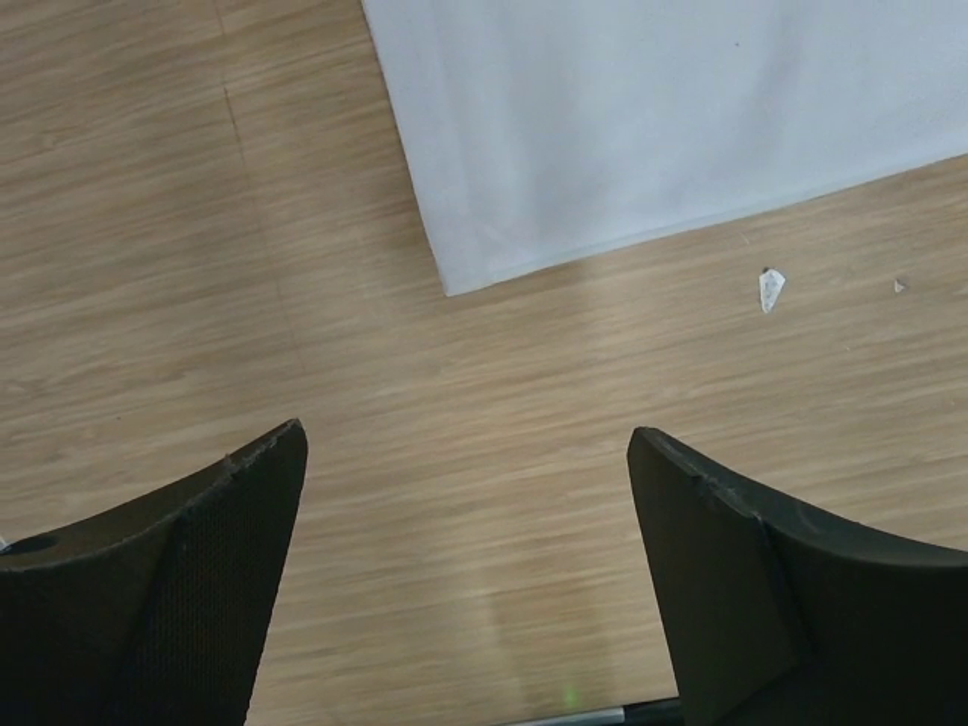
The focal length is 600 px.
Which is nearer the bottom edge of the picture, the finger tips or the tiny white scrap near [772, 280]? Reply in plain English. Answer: The finger tips are closer to the bottom edge than the tiny white scrap near [772, 280].
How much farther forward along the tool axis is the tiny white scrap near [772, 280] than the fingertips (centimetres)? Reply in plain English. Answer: Depth-wise, along the approach, the tiny white scrap near [772, 280] lies in front of the fingers by 7.7 centimetres.
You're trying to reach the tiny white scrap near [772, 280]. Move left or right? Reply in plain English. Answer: Aligning the TCP with the tiny white scrap near [772, 280] requires a shift to the right.
